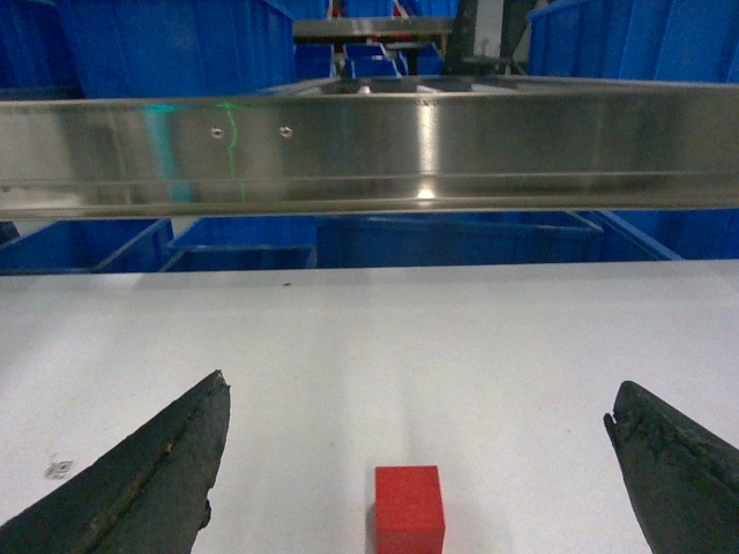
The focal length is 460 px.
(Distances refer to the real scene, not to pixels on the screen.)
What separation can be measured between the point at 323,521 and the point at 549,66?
3.699ft

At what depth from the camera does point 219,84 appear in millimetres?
827

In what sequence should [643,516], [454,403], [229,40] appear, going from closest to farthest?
[643,516] < [454,403] < [229,40]

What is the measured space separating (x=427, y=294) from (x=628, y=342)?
179 millimetres

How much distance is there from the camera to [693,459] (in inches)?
2.98

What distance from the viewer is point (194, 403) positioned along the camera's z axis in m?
0.085

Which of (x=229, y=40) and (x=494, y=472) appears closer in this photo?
(x=494, y=472)

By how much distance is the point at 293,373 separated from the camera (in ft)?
1.186

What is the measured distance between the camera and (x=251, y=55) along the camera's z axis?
810 mm

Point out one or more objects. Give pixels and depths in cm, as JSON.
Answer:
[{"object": "red block", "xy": [409, 509], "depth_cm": 23.2}]

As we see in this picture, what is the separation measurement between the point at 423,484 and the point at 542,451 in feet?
0.322

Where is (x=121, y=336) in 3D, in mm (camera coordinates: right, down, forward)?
(-225, 45, 403)

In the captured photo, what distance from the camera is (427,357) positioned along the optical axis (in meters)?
0.376

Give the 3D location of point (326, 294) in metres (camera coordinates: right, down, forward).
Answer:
(-0.051, 0.009, 0.449)

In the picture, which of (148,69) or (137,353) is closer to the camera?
(137,353)

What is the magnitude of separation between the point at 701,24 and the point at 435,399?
75.2cm

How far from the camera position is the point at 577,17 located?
90.0 centimetres

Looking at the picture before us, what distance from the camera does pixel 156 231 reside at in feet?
4.295
